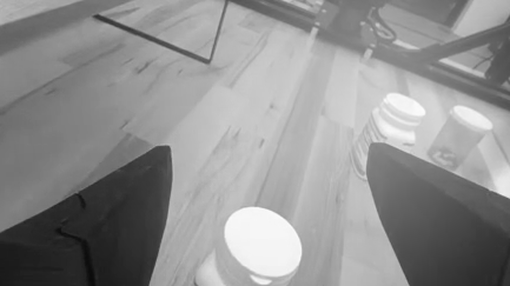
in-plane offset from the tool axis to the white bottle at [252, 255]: 0.1 inches to the left / 2.8 inches down.
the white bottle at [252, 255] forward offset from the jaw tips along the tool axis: 1.6 inches.
